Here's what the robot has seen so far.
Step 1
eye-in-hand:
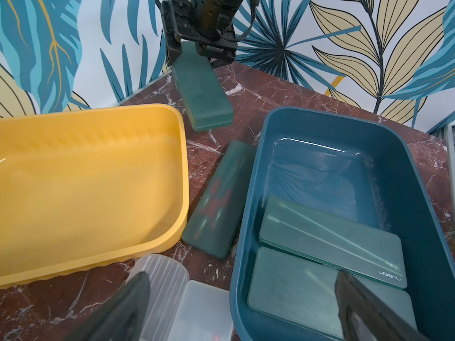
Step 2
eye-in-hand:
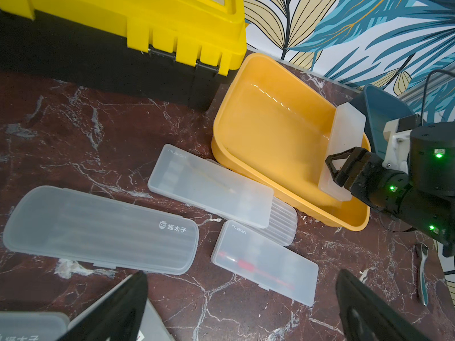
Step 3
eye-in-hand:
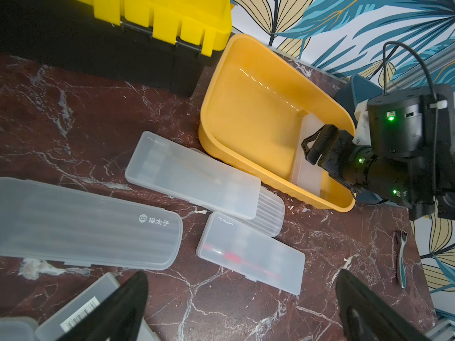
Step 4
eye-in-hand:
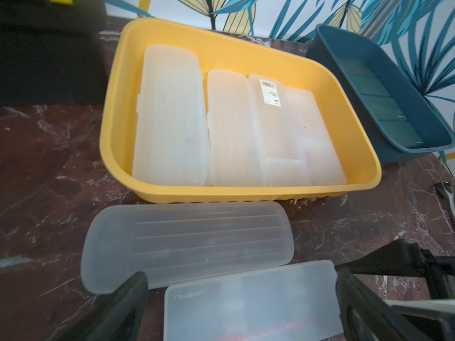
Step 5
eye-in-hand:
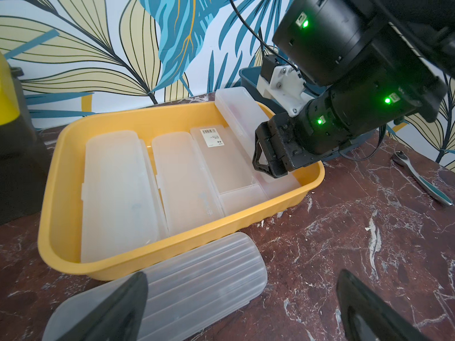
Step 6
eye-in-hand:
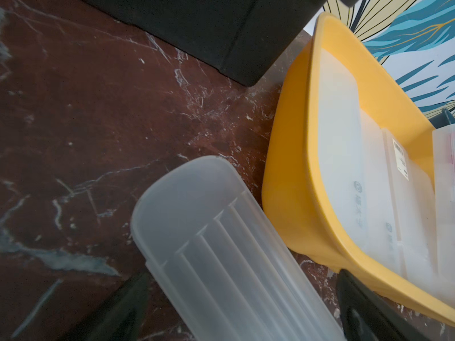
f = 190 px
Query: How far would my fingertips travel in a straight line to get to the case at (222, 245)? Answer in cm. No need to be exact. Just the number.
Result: 4
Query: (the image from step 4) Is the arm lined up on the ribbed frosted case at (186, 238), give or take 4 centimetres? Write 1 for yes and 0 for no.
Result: 0
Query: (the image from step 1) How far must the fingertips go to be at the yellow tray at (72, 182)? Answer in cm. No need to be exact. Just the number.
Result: 37
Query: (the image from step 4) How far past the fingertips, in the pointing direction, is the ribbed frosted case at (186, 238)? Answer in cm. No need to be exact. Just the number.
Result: 9
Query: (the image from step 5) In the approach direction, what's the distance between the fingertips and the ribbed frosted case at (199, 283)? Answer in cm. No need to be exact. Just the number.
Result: 8
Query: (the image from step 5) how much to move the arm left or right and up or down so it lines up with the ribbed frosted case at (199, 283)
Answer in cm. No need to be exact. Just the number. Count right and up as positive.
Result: [-5, -12]
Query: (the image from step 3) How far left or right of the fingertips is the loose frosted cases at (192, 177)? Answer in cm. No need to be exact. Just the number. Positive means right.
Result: -7
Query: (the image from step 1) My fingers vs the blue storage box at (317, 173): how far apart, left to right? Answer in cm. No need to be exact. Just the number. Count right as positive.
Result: +15
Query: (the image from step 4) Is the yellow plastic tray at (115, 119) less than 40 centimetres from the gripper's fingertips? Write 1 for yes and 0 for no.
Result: 1
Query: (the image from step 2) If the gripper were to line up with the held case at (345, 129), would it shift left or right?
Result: right
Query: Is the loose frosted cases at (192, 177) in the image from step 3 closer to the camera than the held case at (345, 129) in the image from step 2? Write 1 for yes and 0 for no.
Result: 1
